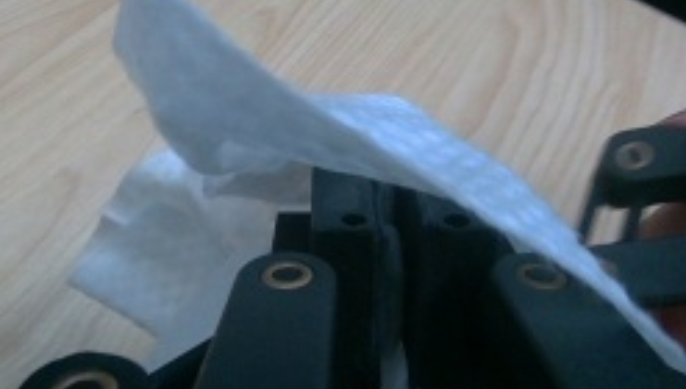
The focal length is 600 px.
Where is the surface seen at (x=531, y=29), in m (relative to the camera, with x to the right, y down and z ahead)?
(0.104, -0.091, 0.329)

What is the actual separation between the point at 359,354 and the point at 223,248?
58 millimetres

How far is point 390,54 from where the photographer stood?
0.933 feet

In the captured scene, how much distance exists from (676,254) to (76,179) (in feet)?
0.581

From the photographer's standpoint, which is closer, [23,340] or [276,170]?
[276,170]

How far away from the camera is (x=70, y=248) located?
186 millimetres

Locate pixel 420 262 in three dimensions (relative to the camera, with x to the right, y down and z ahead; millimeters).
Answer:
(10, 9, 79)

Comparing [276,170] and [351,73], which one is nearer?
[276,170]

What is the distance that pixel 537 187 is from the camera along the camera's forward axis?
25.6cm

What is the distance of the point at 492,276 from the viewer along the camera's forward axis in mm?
74

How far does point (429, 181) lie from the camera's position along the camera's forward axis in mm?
80

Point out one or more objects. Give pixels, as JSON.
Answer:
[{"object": "white wet wipe", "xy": [290, 120]}]

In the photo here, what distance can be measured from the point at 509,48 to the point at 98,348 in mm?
243

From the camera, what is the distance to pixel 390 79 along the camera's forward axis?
27.4cm

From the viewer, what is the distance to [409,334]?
83 millimetres

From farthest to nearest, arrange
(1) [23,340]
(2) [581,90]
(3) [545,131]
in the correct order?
(2) [581,90]
(3) [545,131]
(1) [23,340]

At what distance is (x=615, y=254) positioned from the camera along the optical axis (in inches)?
4.17

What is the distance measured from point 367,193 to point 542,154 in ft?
0.659
